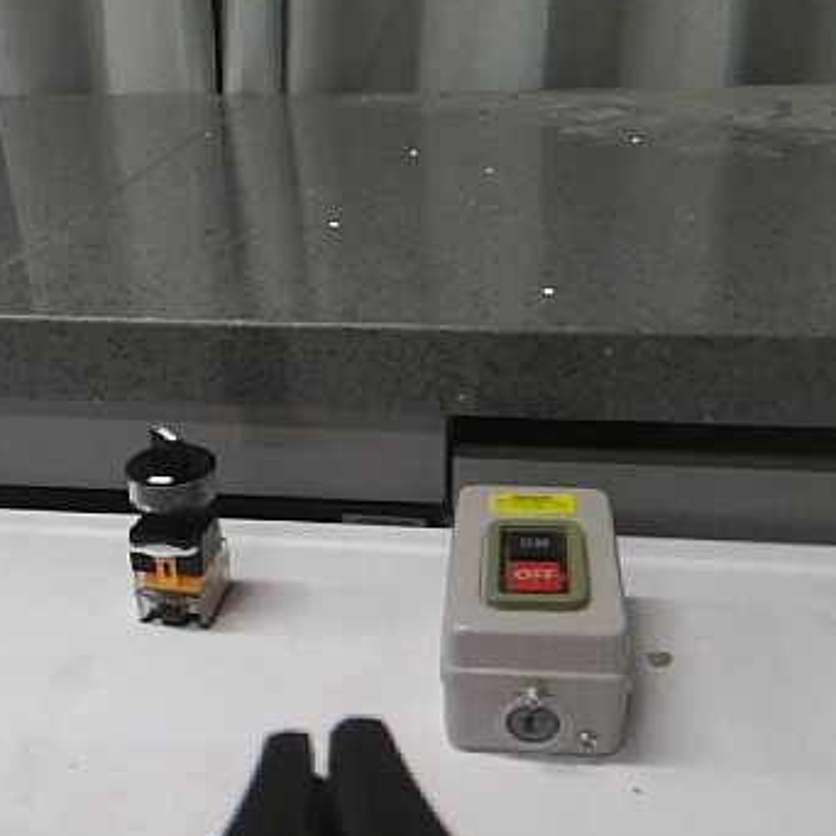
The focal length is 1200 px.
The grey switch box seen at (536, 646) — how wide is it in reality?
5.6 centimetres
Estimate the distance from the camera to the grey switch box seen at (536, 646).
37.2 centimetres
